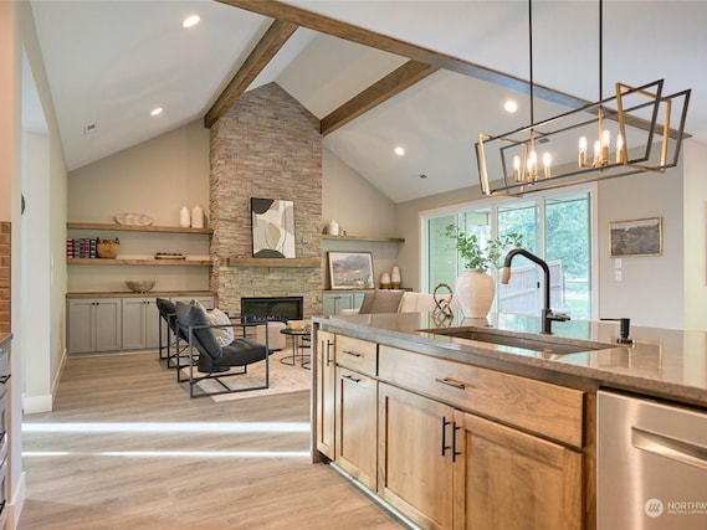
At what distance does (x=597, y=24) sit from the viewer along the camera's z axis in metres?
3.01

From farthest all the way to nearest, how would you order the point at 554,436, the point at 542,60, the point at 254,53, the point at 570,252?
1. the point at 570,252
2. the point at 254,53
3. the point at 542,60
4. the point at 554,436

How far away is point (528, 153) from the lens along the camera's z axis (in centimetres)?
265

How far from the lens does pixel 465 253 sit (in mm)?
2569

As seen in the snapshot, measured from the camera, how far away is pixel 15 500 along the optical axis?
2059mm

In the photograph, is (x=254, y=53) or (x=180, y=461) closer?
(x=180, y=461)

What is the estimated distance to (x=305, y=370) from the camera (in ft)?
17.7

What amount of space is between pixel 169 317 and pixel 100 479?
273cm

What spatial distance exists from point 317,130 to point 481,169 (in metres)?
5.53

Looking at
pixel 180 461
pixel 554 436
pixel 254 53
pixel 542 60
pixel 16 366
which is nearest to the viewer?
pixel 554 436

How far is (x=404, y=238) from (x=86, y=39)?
21.5 ft

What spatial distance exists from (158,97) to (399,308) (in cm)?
410

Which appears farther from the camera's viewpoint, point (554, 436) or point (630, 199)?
point (630, 199)

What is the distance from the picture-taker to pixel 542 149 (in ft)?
19.7

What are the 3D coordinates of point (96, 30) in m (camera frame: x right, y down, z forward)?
(-1.79, -1.64, 3.19)

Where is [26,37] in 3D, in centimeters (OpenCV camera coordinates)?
(-179, -124, 249)

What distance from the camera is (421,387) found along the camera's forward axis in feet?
6.27

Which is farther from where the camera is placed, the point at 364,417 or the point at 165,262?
the point at 165,262

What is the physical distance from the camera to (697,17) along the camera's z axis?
294cm

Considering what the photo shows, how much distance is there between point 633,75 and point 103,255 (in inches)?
255

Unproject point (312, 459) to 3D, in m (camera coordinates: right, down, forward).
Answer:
(-0.24, 1.15, 2.75)

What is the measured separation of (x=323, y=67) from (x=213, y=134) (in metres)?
2.09

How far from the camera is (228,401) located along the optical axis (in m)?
4.05
